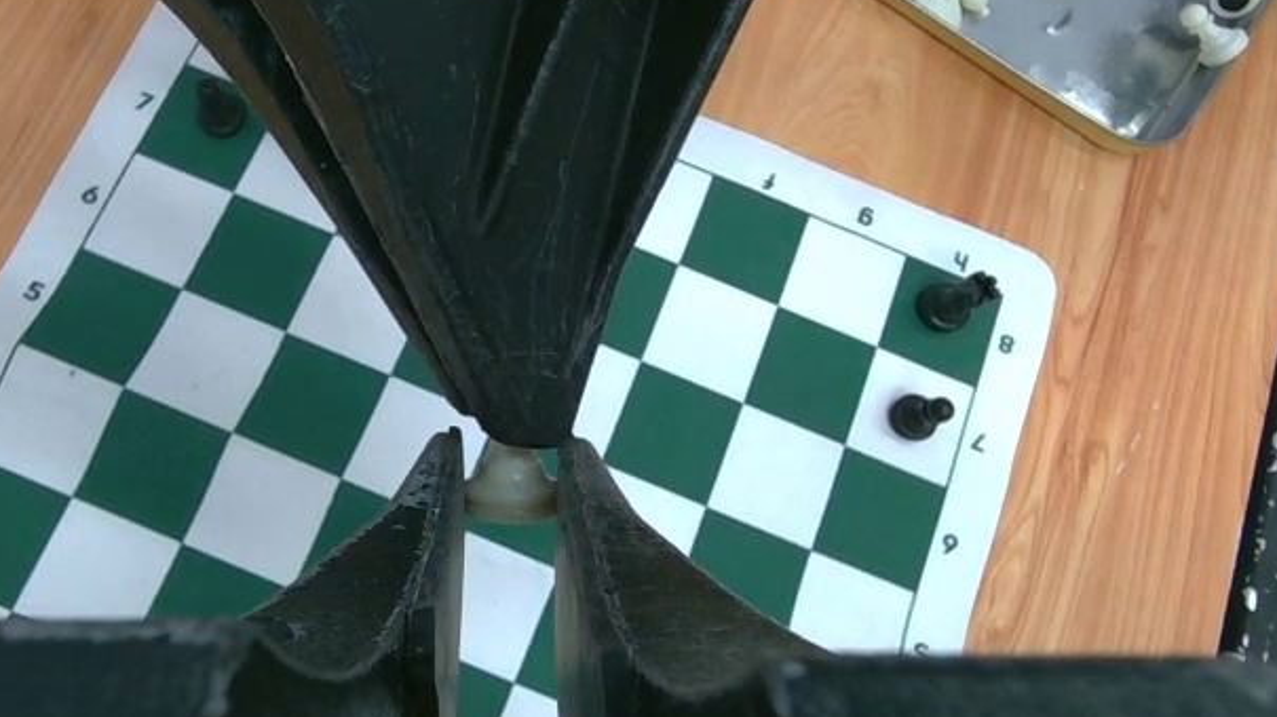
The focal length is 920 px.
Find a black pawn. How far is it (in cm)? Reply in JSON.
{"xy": [950, 300], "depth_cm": 30.8}
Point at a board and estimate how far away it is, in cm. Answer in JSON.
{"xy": [186, 410], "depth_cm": 28.9}
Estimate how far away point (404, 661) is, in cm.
6.5
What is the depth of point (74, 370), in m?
0.289
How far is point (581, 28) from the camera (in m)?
0.120
